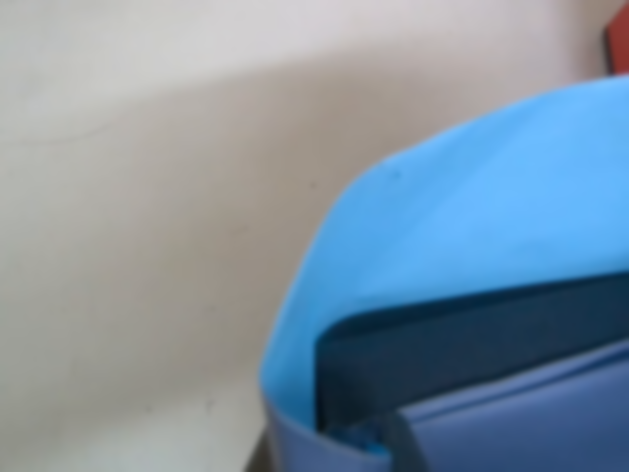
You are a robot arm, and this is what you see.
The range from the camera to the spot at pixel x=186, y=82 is 28.9 centimeters.
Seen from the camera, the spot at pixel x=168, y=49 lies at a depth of 29.8 centimeters.
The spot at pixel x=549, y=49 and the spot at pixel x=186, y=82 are 26.9 centimeters apart.
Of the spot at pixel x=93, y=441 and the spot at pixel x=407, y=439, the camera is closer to the spot at pixel x=407, y=439.
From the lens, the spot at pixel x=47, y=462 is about 21.7 centimeters away.
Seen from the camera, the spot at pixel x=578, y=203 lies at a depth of 10.2 centimeters.
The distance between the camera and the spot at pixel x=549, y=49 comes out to 31.2 centimeters.
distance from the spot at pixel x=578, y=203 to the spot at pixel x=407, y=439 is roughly 6.6 centimeters
